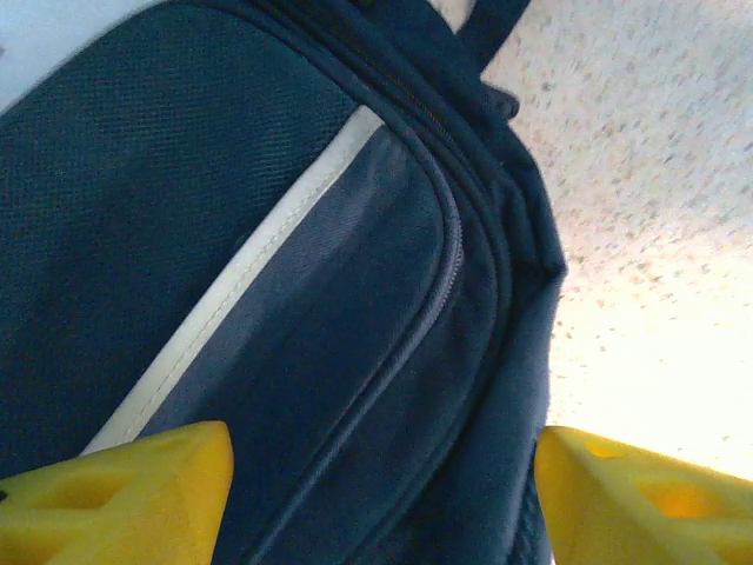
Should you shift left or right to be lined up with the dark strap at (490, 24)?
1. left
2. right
2
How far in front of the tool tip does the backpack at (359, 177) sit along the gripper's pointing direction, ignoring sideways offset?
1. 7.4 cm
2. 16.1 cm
1
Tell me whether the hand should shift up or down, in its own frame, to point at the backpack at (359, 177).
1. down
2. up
2
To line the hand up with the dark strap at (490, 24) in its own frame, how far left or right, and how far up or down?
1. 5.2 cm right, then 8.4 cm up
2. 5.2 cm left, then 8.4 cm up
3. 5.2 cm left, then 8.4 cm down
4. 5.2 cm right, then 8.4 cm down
1
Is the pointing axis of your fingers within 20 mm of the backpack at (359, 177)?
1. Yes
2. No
2
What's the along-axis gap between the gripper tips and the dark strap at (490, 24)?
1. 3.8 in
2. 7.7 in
2
